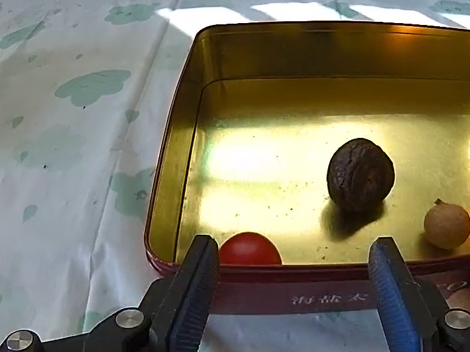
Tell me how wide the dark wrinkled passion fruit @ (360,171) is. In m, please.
0.04
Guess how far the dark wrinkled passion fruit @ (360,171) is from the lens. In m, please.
0.19
